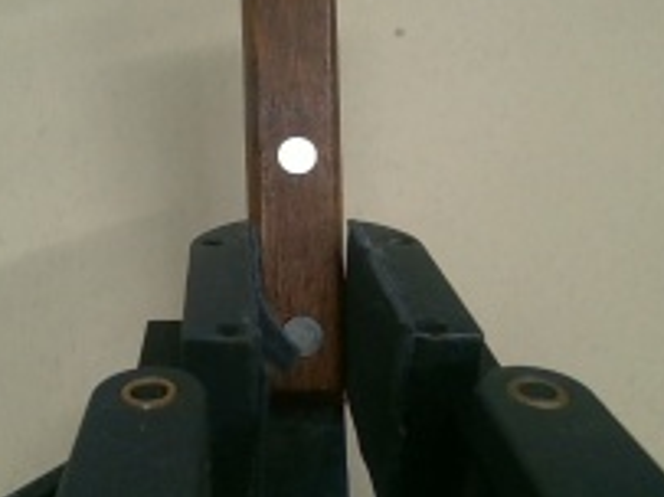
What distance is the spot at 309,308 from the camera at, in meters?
0.099 m

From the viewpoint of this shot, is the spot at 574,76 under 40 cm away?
yep

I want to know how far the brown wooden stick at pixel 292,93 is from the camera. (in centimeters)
10.0 cm

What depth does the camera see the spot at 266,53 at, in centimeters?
10.0 cm

